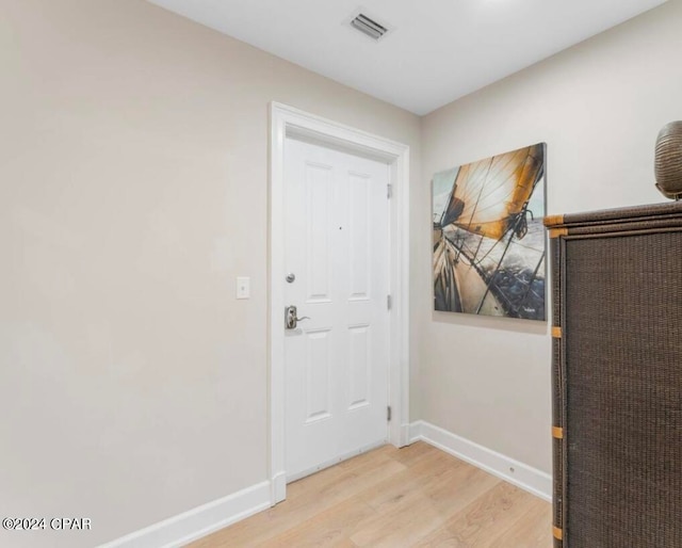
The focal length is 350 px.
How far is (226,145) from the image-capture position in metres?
1.82

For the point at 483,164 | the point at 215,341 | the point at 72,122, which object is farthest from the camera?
the point at 483,164

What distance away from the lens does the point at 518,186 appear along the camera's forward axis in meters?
2.08

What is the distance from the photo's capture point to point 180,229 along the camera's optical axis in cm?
168

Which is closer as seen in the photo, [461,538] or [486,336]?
[461,538]

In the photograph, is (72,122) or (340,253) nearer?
(72,122)

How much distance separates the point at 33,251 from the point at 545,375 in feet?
8.33

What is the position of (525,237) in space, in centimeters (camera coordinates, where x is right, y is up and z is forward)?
(108, 22, 204)

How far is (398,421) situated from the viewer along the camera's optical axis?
8.44 ft

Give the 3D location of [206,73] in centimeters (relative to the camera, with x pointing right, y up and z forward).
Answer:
(-68, 101, 176)

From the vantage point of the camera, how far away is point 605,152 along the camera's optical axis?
1757 millimetres

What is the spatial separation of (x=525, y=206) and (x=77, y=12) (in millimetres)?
2356

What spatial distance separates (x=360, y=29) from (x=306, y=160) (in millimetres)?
757

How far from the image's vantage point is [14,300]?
132cm

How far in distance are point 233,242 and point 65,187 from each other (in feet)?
2.37

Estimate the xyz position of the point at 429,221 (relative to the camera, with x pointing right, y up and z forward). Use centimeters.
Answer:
(68, 40, 265)

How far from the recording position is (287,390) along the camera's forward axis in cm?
214

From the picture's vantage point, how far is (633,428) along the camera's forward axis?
847mm

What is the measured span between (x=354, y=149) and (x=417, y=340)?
4.93ft

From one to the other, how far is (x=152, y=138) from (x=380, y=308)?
1.77 m

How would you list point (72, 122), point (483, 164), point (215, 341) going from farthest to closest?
point (483, 164), point (215, 341), point (72, 122)

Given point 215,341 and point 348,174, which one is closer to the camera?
point 215,341

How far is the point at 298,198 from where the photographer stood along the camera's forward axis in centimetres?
218
